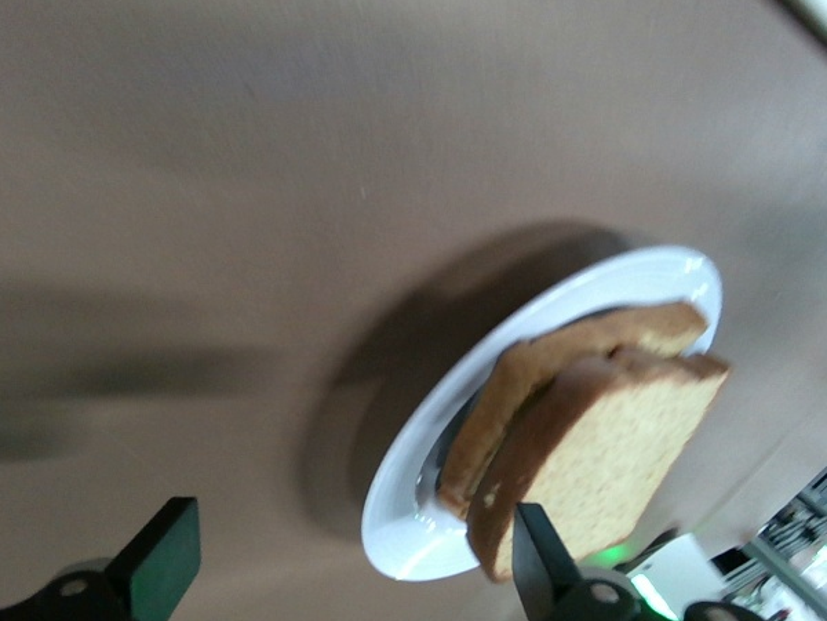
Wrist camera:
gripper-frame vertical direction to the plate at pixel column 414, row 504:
down
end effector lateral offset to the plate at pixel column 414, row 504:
2 cm right
